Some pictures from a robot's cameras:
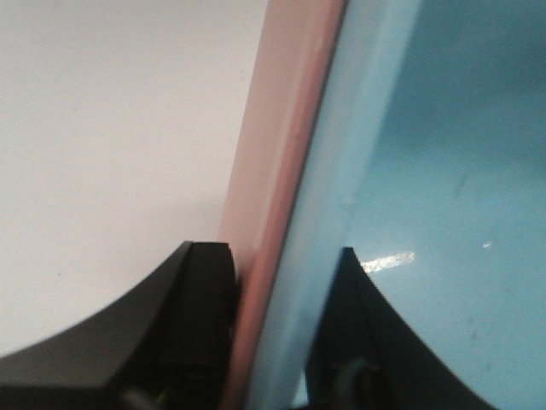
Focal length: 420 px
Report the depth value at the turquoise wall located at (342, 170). about 67 millimeters
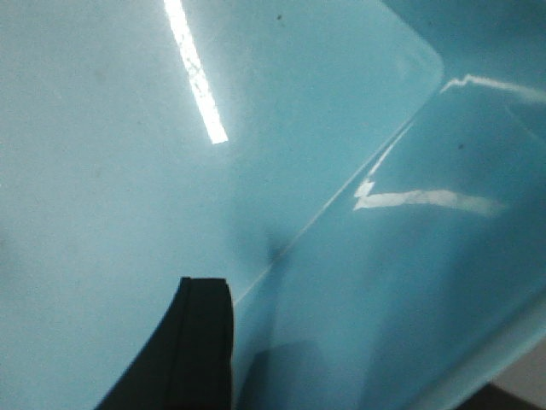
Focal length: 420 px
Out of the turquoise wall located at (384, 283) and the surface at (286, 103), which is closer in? the turquoise wall located at (384, 283)
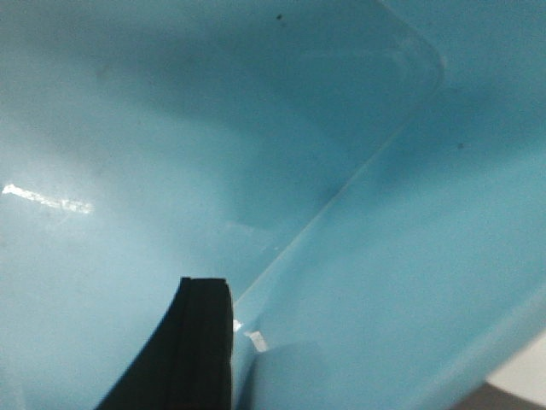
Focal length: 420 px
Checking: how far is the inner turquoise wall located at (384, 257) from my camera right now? about 91 millimeters
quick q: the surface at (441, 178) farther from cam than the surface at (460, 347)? yes
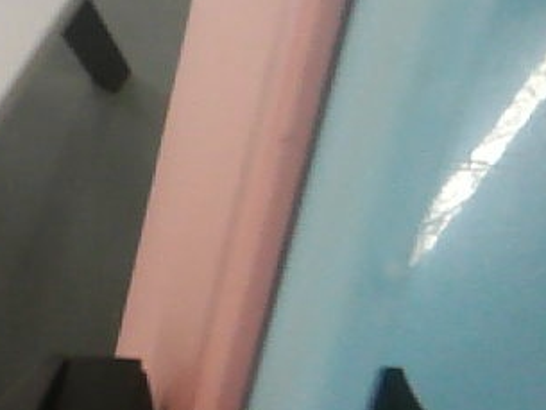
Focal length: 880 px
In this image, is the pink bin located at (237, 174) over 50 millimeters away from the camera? yes
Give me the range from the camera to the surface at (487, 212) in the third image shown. about 72 millimeters
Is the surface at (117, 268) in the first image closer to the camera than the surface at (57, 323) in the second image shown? no
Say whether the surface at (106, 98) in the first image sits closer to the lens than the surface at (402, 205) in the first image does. no
